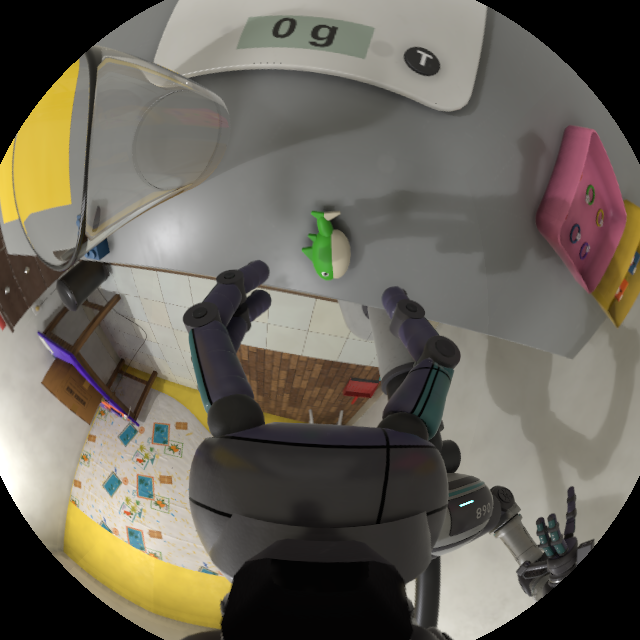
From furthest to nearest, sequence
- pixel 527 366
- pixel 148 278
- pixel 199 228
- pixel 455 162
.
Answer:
pixel 148 278 > pixel 527 366 > pixel 199 228 > pixel 455 162

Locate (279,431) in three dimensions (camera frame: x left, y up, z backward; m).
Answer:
(0.007, -0.020, -0.034)

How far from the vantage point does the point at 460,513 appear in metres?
0.18

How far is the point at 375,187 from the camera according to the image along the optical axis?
101mm

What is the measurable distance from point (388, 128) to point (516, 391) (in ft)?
2.78

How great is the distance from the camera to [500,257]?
0.12m

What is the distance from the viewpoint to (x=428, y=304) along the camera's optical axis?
0.502ft

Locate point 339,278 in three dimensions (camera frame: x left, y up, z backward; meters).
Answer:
(-0.013, 0.028, -0.142)

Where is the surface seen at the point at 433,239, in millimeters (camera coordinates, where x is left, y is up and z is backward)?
(-73, 52, -118)

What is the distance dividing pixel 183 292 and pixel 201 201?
1.21 metres

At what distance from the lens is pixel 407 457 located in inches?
1.19

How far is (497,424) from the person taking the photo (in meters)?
0.53

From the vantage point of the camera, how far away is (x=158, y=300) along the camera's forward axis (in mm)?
1116

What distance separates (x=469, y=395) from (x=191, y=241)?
102.0 cm

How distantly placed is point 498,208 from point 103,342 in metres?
2.69

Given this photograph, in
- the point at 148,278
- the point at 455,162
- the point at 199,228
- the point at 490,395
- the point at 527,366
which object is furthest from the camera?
the point at 148,278

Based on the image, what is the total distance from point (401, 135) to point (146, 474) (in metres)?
2.33

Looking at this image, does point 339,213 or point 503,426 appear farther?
point 503,426

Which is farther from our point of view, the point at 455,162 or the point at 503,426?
the point at 503,426

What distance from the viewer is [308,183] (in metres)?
0.10

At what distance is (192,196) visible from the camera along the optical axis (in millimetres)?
102

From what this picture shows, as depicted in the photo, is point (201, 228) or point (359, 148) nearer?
point (359, 148)

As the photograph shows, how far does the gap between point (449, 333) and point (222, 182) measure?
113.0cm
